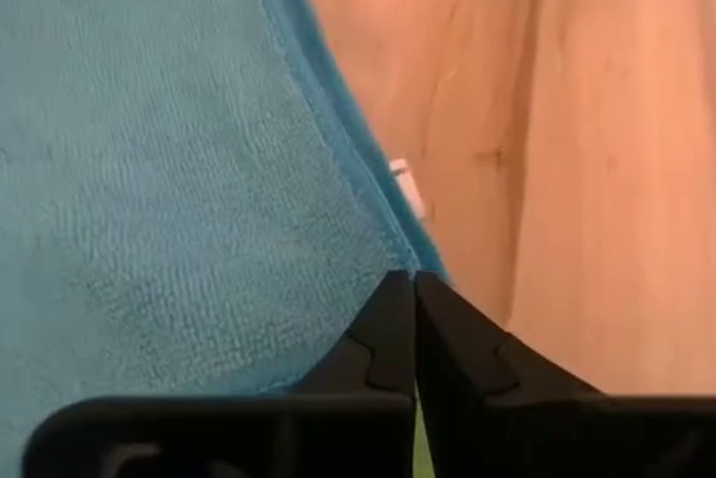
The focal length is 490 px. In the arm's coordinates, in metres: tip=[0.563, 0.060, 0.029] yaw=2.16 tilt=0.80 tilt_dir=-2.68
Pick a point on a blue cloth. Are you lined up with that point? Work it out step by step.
Blue cloth: pixel (153, 225)
Spot straight below the gripper: (396, 318)
Error right in the image ≈ -0.067 m
Error up in the image ≈ 0.021 m
Image right, in the arm's axes = (cos(yaw), sin(yaw)) = (cos(2.16), sin(2.16)) = (-0.556, 0.831)
Image up, in the arm's axes = (-sin(yaw), cos(yaw)) = (-0.831, -0.556)
Move = error right * image right + error up * image up = -0.067 * (-0.556, 0.831) + 0.021 * (-0.831, -0.556) = (0.020, -0.067) m
Target = tip + move = (0.563, 0.060) + (0.020, -0.067) = (0.583, -0.007) m
Length of the move = sqrt(0.020^2 + (-0.067)^2) = 0.070 m
Lined up (within 0.02 m)? 0.070 >= 0.02, so no
